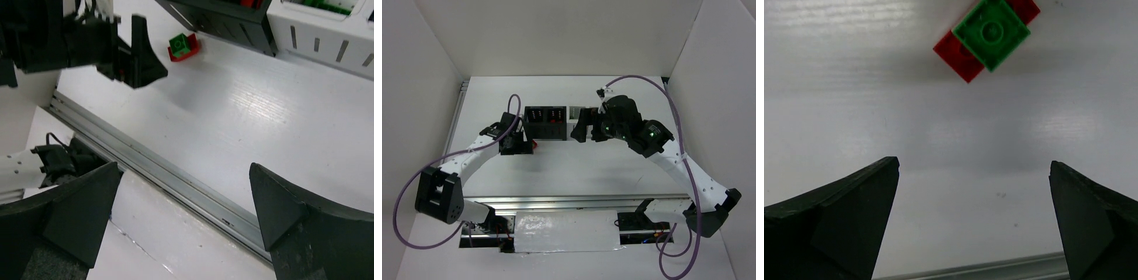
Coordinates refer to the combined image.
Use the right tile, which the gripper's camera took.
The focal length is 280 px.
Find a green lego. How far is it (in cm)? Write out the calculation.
Position in the image: (991, 29)
Edge pixels: (970, 50), (1011, 10)
Apparent size = √((1011 - 970)² + (50 - 10)²) = 57 px
Real size ≈ 3.1 cm
Depth = focal length · real size / apparent size = 280 · 3.1 / 57 = 15.2 cm
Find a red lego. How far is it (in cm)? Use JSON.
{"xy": [963, 61], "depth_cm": 17.6}
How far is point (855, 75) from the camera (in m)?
0.190
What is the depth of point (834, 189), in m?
0.098
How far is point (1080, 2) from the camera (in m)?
0.192
